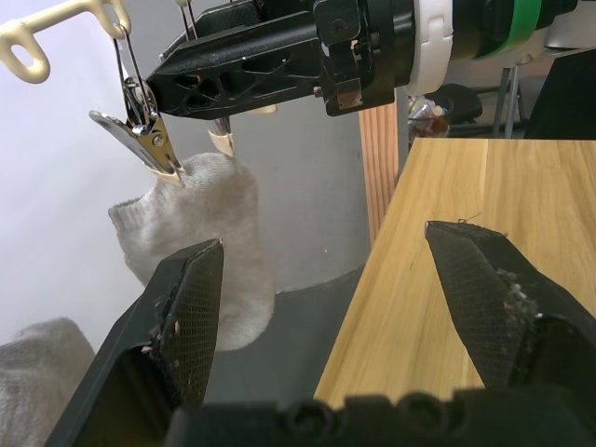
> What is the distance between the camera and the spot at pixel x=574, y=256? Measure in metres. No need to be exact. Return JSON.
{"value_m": 0.37}
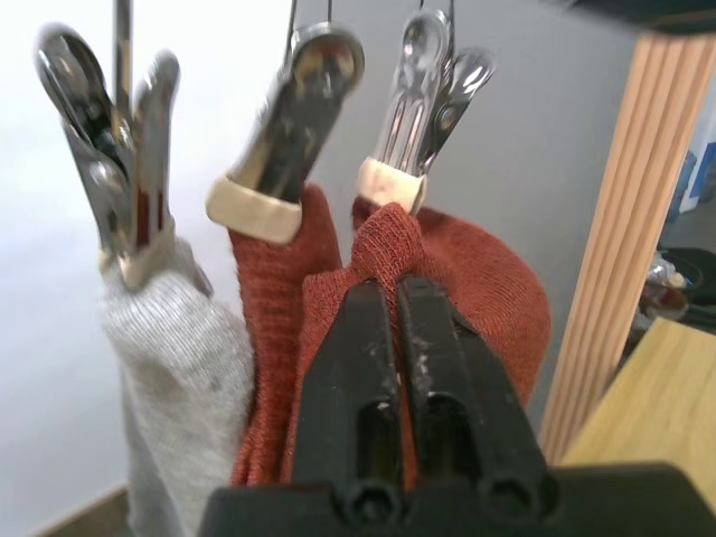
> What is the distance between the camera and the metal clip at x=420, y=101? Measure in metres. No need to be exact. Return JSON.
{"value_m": 0.13}
